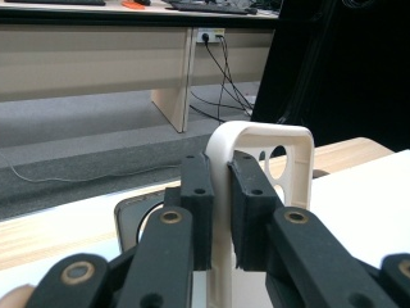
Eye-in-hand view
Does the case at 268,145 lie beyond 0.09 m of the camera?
Yes.
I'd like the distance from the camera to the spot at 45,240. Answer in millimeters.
The camera is 359 mm from the spot at 45,240.
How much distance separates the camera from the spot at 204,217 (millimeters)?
Roughly 81 mm.
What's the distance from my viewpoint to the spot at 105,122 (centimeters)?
Looks like 192.8 cm.
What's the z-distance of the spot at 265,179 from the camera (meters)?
Looks like 0.089 m.
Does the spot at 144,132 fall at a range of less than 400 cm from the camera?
Yes.
